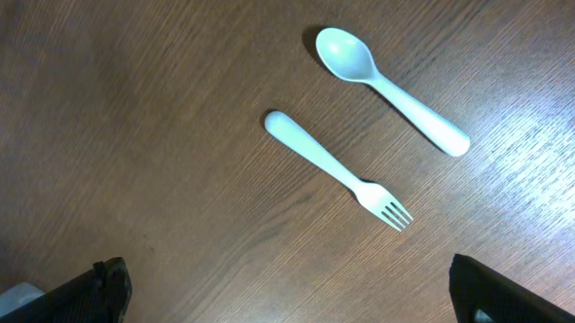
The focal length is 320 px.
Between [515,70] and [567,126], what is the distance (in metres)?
0.068

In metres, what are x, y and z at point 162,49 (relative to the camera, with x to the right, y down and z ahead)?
(-0.111, -0.100, 0.277)

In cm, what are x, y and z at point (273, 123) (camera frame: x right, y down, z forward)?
(-1.2, -3.4, 28.0)

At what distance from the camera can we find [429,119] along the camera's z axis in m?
0.267

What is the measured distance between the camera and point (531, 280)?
30.9 centimetres

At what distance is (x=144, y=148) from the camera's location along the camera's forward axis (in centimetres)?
30.4

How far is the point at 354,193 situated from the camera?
29.6 cm

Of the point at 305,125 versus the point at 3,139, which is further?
the point at 3,139

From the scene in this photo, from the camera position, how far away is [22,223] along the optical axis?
0.341 m

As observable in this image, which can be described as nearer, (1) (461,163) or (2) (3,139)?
(1) (461,163)

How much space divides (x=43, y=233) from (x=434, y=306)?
428 millimetres

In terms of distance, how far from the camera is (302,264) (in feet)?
1.066

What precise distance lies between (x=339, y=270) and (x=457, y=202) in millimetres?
132

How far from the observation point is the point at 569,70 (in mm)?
256

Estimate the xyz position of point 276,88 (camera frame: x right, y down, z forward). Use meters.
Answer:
(-0.010, -0.065, 0.278)

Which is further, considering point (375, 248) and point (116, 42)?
point (375, 248)

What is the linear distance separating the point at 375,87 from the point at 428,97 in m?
0.049

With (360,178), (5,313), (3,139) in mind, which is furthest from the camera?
(5,313)

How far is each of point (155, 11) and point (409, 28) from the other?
21.5 cm

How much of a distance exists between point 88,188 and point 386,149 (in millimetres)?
301

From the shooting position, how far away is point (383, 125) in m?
0.280

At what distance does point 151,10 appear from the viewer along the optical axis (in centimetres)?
26.8

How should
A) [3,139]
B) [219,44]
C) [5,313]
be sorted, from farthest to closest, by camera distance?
[5,313] → [3,139] → [219,44]
